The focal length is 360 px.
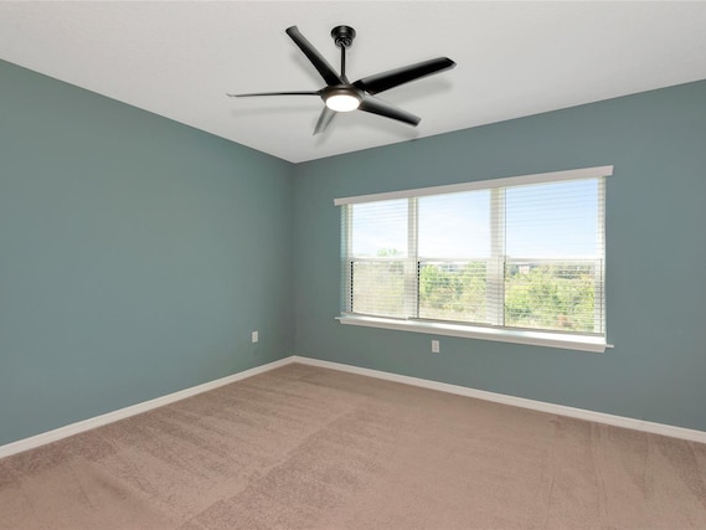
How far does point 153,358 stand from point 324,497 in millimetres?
2190

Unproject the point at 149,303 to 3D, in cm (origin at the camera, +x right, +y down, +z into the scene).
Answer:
(-188, 36, 333)

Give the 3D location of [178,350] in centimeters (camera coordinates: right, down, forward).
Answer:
(-173, 85, 356)

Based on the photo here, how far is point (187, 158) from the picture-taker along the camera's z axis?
3641mm

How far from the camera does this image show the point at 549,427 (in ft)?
9.48

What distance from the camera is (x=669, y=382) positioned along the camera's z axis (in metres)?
2.76

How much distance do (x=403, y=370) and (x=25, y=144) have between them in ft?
12.6

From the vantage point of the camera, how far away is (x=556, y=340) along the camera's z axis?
3146 millimetres

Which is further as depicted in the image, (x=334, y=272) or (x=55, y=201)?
(x=334, y=272)

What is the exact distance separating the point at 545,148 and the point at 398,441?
2.83 meters

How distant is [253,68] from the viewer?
8.39ft

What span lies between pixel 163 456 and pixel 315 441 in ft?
3.44

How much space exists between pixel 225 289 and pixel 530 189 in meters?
3.34

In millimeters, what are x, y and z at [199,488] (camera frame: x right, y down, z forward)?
(-909, 1321, 2123)

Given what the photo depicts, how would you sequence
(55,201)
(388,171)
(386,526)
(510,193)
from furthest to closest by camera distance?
(388,171) > (510,193) > (55,201) > (386,526)

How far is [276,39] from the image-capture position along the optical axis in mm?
2219

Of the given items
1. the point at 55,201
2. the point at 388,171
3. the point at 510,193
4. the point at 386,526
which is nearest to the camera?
the point at 386,526

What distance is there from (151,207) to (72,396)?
1.67 metres

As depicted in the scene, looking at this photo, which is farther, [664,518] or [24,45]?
[24,45]

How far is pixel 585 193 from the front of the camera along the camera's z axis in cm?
311

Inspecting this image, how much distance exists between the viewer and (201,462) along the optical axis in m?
2.40

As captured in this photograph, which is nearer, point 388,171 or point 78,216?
point 78,216

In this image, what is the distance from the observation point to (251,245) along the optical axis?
14.2 ft
